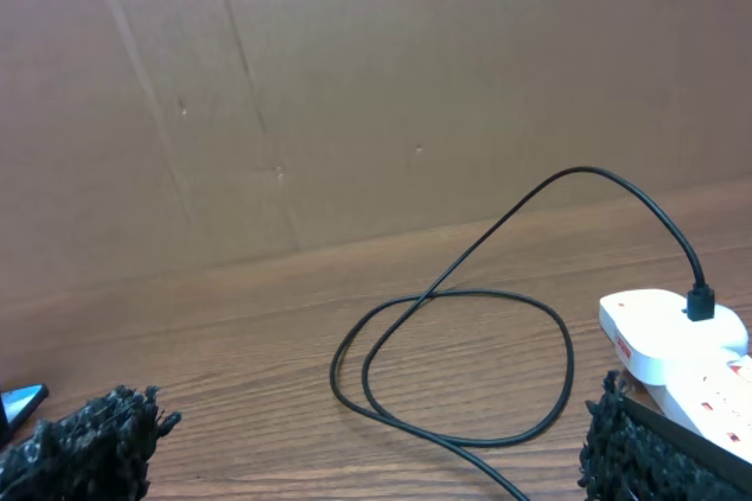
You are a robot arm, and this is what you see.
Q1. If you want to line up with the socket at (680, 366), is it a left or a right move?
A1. right

